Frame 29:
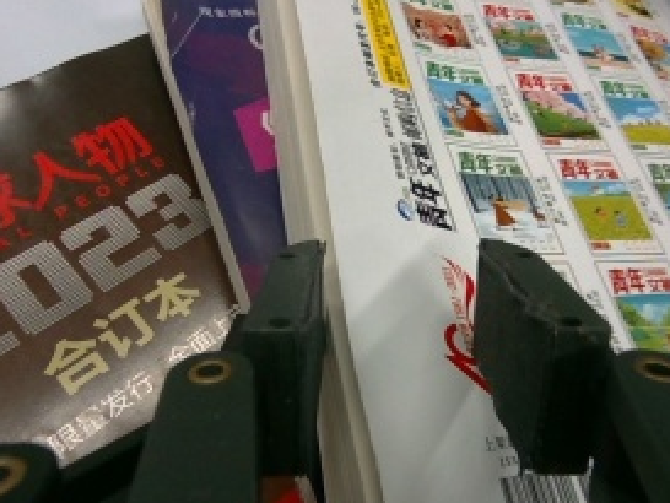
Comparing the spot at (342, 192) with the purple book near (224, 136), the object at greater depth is the purple book near (224, 136).
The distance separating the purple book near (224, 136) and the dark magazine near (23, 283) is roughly 0.07 m.
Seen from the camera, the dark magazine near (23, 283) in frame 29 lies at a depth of 0.14 m.
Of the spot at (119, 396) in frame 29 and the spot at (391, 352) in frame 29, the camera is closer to the spot at (391, 352) in frame 29.
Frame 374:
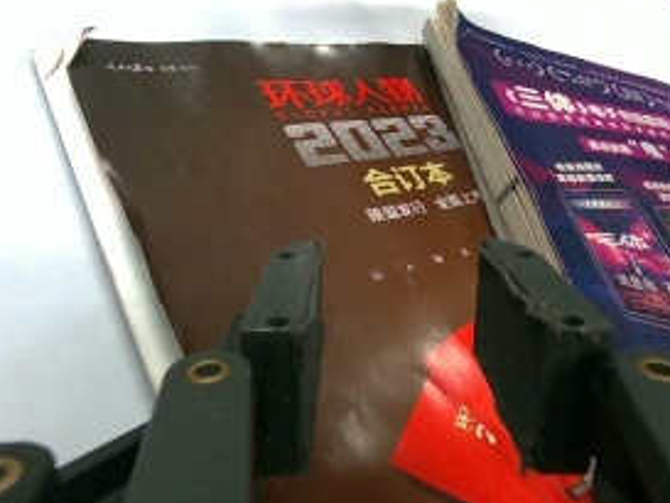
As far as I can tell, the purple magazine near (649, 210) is 0.21 m from the camera.
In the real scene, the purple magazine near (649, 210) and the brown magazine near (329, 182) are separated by 0.13 m, point to point.
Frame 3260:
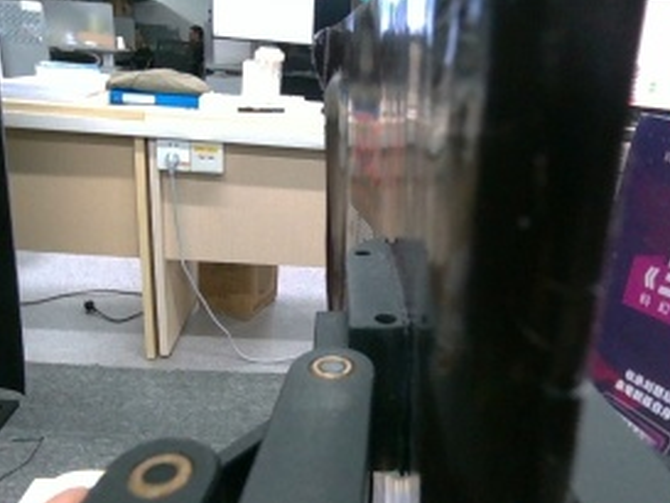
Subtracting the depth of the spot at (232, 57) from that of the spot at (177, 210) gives -3.16 m.
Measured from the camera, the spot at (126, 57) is 4.96 m away.
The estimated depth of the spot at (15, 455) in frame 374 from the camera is 0.06 m.
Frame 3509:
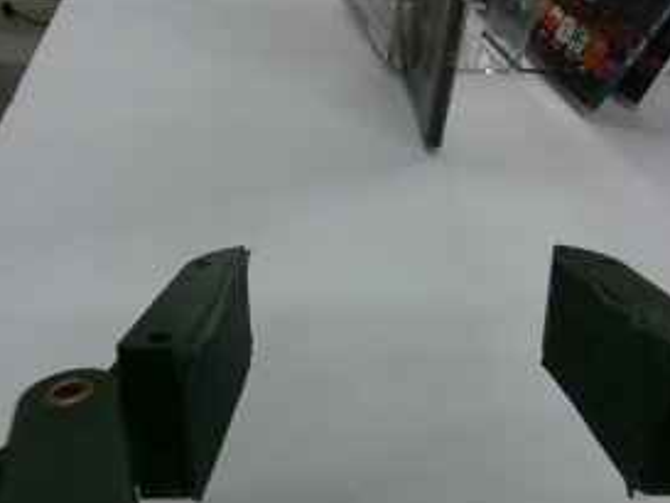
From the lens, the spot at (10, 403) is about 0.14 m away.
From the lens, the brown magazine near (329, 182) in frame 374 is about 0.19 m away.
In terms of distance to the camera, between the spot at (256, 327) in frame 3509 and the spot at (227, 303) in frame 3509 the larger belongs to the spot at (256, 327) in frame 3509.
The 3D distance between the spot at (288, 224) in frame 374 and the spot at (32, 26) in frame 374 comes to 0.13 m.
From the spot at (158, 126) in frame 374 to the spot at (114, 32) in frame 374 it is 0.06 m.
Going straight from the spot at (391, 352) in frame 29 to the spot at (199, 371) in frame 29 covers 0.05 m.
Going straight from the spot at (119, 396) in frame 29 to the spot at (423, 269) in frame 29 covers 0.08 m.
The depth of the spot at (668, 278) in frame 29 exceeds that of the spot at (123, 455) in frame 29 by 0.10 m.
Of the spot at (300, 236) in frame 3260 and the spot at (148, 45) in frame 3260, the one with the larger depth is the spot at (148, 45) in frame 3260.
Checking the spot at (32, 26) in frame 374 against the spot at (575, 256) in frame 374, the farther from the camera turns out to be the spot at (32, 26) in frame 374.
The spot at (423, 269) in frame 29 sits 0.12 m from the camera.
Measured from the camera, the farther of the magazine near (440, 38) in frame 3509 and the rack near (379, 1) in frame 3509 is the rack.
